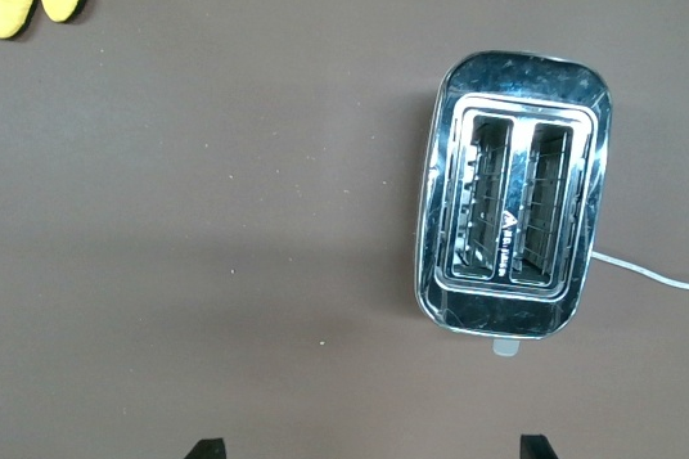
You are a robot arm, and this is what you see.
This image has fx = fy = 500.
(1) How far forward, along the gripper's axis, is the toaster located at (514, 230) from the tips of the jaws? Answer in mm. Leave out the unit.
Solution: 275
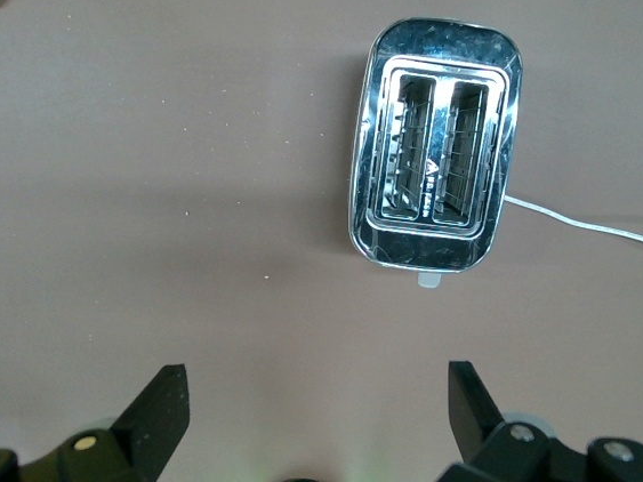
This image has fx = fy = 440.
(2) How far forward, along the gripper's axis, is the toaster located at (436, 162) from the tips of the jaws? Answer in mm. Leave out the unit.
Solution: 277
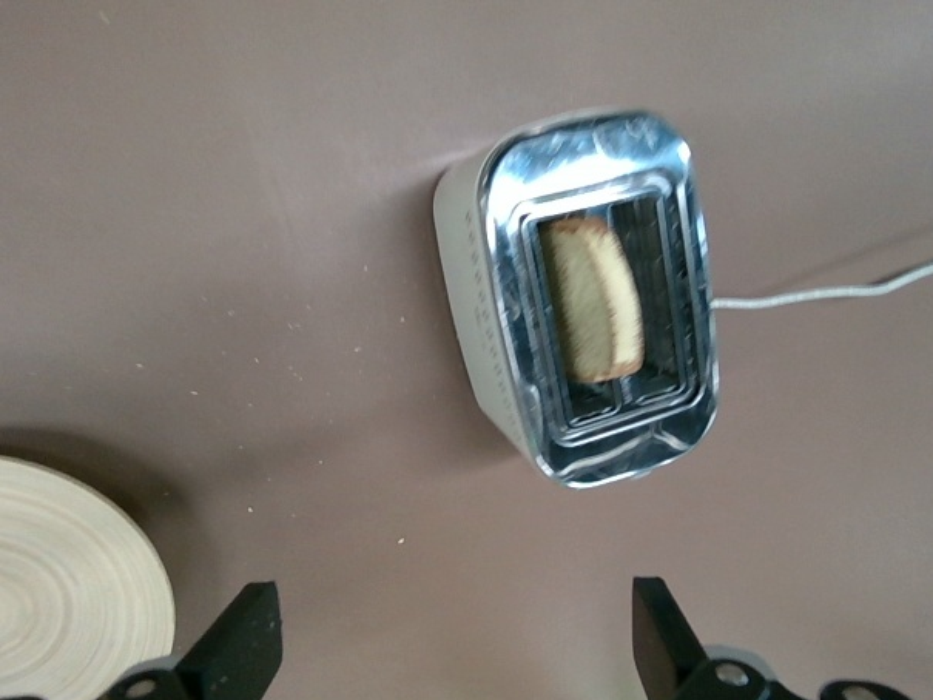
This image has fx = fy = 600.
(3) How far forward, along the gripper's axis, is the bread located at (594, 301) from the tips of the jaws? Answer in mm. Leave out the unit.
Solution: 211
